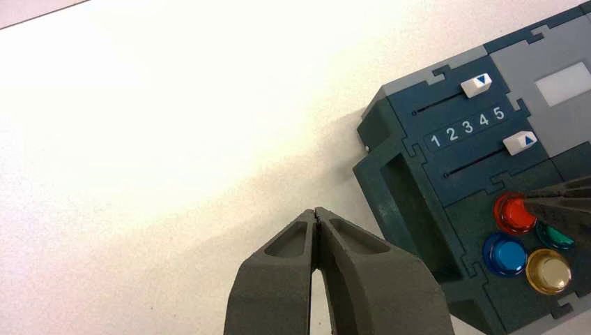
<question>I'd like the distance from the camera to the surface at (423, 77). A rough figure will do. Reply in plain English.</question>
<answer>The surface at (423, 77) sits 25 centimeters from the camera.</answer>
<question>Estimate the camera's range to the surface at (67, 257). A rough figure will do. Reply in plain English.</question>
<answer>The distance between the lens and the surface at (67, 257) is 30 centimeters.</answer>
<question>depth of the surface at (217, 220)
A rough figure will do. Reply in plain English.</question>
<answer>The depth of the surface at (217, 220) is 31 centimeters.</answer>
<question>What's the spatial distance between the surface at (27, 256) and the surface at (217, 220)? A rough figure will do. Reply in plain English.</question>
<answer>A string stretched from the surface at (27, 256) to the surface at (217, 220) would measure 19 centimeters.</answer>
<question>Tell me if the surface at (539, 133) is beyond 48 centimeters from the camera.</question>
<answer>no</answer>
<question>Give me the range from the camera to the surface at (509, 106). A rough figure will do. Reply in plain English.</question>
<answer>The distance from the camera to the surface at (509, 106) is 25 centimeters.</answer>
